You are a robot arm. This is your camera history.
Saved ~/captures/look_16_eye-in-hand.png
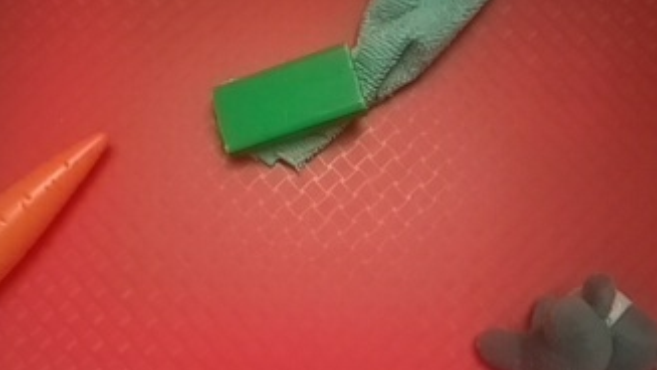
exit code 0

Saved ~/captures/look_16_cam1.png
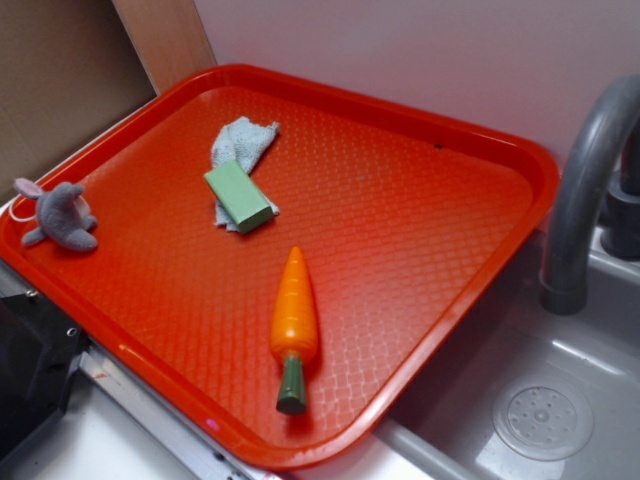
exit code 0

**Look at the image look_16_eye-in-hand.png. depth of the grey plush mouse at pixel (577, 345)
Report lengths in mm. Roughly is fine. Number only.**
272

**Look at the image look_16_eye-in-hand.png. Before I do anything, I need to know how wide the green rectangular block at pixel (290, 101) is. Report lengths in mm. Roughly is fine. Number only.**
32

